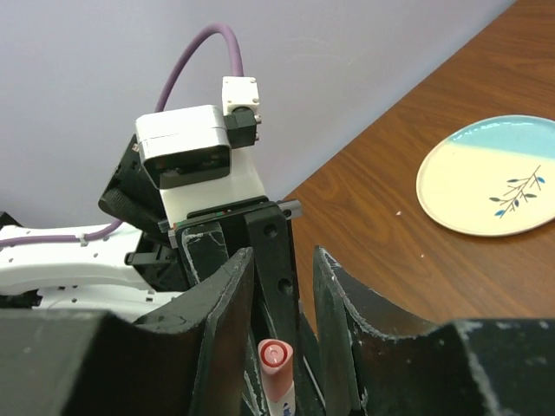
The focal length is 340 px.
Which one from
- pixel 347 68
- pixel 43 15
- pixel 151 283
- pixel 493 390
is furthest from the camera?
pixel 347 68

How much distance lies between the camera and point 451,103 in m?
0.61

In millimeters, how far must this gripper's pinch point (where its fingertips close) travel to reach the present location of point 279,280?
46

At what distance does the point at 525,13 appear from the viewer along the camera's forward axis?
631 mm

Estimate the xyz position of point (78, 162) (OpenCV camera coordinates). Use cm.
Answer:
(-35.3, -8.7, 57.8)

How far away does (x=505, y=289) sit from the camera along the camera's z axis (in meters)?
0.40

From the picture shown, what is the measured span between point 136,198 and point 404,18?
2.053 ft

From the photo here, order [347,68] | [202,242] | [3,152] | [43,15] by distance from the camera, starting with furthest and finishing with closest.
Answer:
1. [347,68]
2. [3,152]
3. [43,15]
4. [202,242]

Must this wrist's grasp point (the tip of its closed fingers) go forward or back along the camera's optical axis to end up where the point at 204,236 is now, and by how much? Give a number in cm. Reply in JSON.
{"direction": "forward", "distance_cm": 2.9}

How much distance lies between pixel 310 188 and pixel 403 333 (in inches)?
25.29

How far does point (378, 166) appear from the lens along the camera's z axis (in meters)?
0.62

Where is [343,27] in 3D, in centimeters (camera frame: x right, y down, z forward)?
(10.7, -33.5, 60.9)

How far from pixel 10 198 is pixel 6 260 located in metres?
0.31

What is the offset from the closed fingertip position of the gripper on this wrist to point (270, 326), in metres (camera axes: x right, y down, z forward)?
(-0.006, 0.043, 0.036)

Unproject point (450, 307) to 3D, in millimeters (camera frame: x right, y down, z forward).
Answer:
(207, 117, 422)

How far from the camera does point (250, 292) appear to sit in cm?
13.2

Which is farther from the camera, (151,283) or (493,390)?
(151,283)

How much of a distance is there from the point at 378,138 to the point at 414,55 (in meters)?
0.19

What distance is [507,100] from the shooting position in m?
0.54

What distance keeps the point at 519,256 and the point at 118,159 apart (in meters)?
0.63

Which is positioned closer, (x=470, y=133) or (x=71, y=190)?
(x=470, y=133)

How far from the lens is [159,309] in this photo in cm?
8.2

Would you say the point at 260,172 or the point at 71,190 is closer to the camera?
the point at 71,190

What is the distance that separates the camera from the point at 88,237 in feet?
1.09

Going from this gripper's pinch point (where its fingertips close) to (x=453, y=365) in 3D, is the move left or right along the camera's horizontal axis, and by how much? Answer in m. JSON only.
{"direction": "right", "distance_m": 0.017}

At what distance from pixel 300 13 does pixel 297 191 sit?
32.6 cm

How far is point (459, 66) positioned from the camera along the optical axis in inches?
25.62
